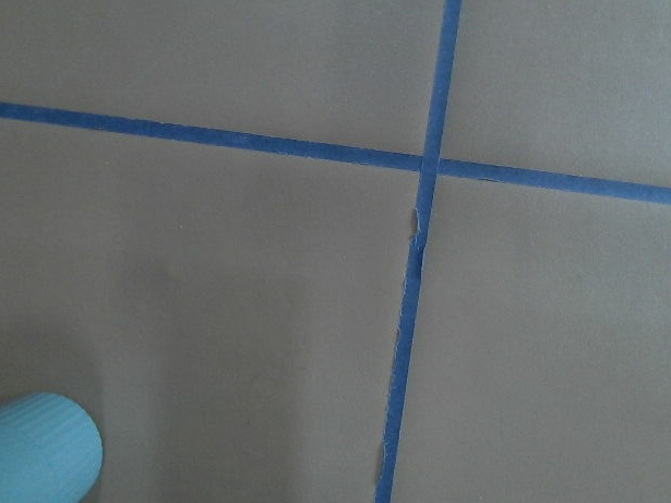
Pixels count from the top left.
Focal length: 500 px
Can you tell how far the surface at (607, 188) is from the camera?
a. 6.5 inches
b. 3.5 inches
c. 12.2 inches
c.
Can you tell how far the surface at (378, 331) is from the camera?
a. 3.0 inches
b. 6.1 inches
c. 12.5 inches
c.
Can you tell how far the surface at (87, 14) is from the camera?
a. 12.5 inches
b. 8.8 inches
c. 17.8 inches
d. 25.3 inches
a.
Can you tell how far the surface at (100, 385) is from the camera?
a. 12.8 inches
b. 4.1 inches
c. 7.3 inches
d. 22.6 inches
a.
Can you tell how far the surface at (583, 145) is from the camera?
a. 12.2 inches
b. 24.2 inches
a.
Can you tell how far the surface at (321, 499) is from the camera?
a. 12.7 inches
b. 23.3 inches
a.
